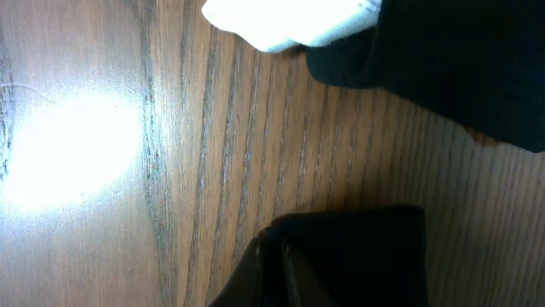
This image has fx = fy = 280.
In this picture, how far from the camera is point column 109, row 227?

91 mm

Tell me if point column 42, row 225 is nearer to the camera than 200 mm. Write 1 for yes and 0 for no.

1

How far into the scene is point column 94, row 77, counting from the camera?

84 mm

does point column 96, row 194 sit further than 200 mm away from the lens
Write 1 for yes and 0 for no.

0

What's the distance from my viewpoint to point column 34, row 69?

82 mm

Tell me how far into the scene point column 49, row 135 sits, measured from the camera.

85 mm

